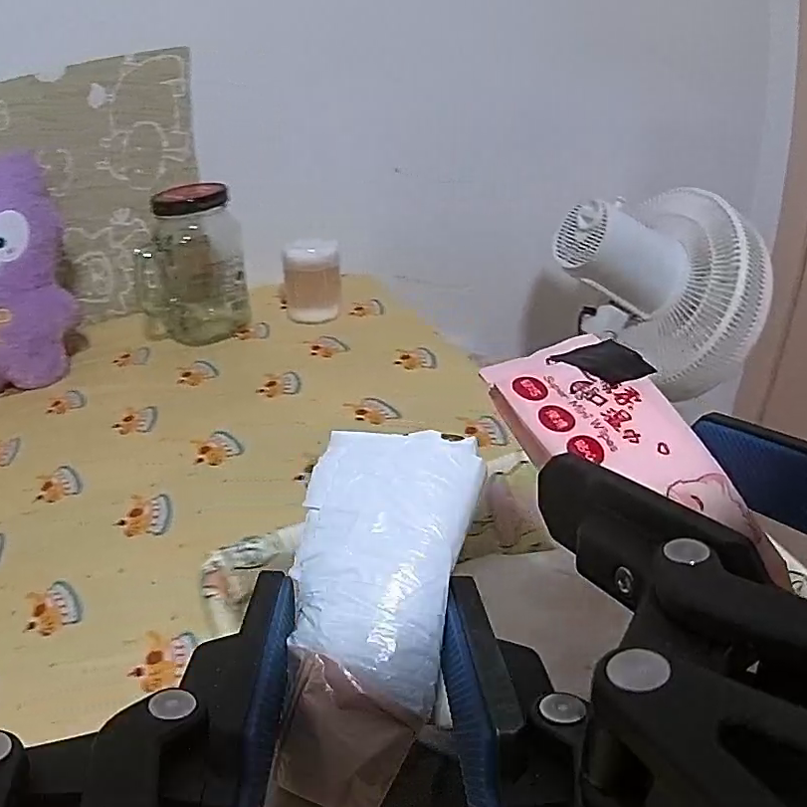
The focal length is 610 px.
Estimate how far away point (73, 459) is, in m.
0.417
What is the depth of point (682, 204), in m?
0.681
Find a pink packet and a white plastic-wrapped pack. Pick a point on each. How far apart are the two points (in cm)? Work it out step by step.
Pink packet: pixel (554, 407), depth ~ 13.4 cm
White plastic-wrapped pack: pixel (389, 502), depth ~ 12.0 cm
Gap across the image ~ 4.3 cm
Depth gap = 13.4 - 12.0 = 1.4 cm
Straight-line distance = sqrt(gap across the image**2 + depth gap**2) = sqrt(4.3**2 + 1.4**2) = 4.5 cm
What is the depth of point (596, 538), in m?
0.097
